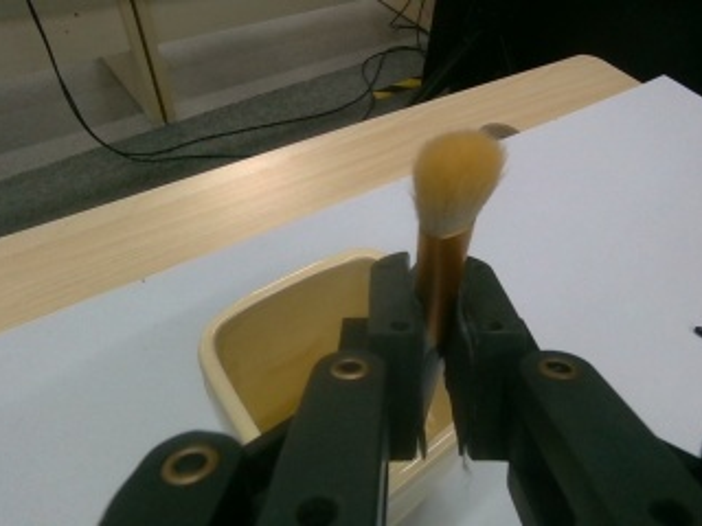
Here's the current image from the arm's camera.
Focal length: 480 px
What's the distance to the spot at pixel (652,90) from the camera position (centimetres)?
51.2 cm
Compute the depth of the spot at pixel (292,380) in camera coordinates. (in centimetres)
22.2 cm
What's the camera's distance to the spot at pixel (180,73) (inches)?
59.9 in
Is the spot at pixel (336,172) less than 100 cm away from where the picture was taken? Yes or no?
yes
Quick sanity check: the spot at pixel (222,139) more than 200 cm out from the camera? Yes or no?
no
